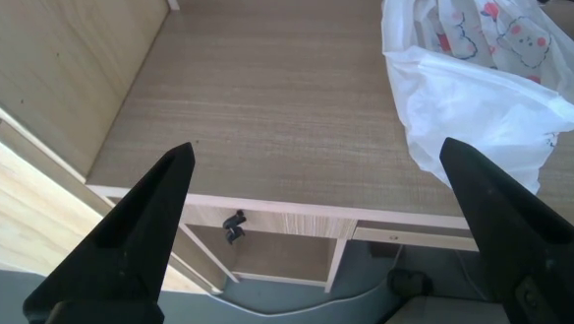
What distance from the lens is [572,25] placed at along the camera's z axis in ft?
1.624

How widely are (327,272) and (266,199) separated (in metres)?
0.563

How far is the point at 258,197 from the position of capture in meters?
0.356

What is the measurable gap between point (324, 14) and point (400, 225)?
356mm

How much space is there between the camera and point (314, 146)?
39.0cm

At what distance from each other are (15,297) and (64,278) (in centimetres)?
134.4

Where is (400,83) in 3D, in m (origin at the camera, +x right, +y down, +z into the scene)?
(0.122, -0.084, 0.342)

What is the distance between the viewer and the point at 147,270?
3.53 inches

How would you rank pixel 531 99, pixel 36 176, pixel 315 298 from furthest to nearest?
pixel 315 298 > pixel 36 176 > pixel 531 99

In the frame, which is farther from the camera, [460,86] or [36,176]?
[36,176]

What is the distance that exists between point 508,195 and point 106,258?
110mm

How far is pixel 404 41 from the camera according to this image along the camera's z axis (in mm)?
361

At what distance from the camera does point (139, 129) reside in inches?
16.32

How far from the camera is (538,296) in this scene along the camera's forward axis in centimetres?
7.8

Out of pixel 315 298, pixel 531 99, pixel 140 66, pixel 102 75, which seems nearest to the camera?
pixel 531 99

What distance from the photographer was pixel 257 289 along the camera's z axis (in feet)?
3.276

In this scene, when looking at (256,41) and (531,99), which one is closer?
(531,99)

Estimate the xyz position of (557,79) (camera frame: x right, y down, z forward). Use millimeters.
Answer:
(334, -102, 392)

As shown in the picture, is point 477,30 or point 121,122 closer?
point 121,122

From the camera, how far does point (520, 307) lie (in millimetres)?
84

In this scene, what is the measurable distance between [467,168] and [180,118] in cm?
37.6

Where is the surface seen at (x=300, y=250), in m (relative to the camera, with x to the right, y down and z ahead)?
(0.040, 0.259, 0.930)

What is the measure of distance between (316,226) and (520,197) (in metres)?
0.368
